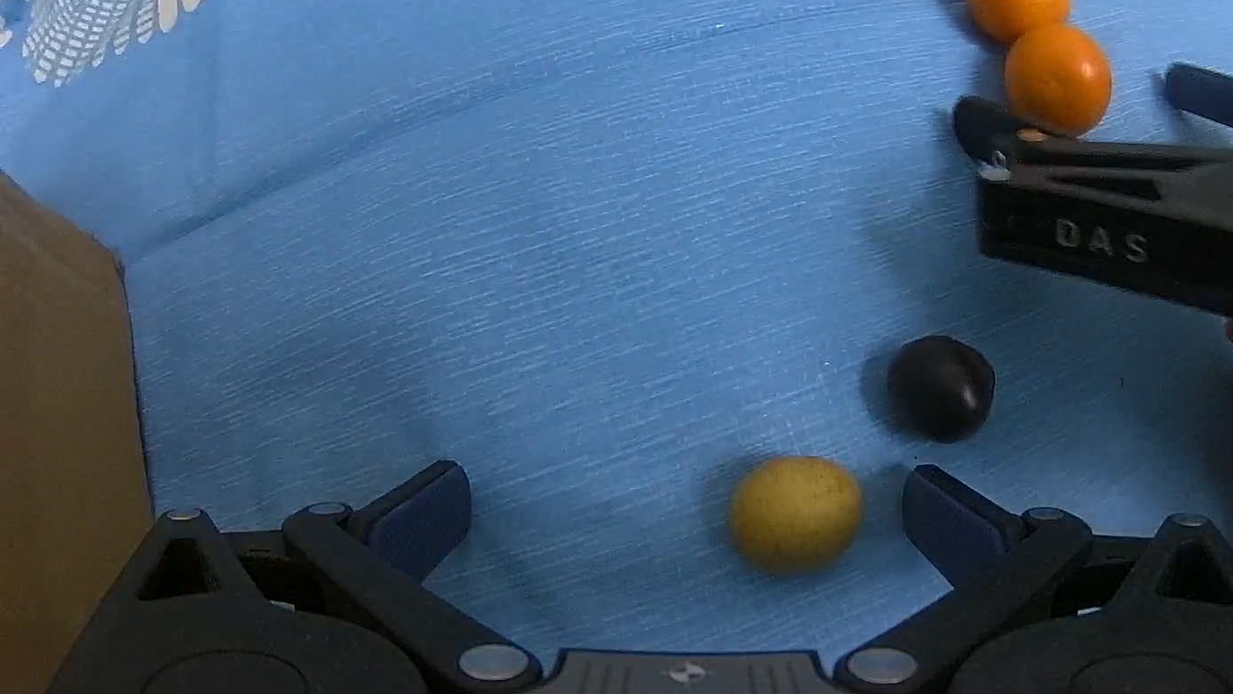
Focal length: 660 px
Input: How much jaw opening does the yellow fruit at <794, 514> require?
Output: ~2.9 centimeters
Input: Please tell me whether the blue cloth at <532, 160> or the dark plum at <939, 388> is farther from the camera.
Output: the blue cloth
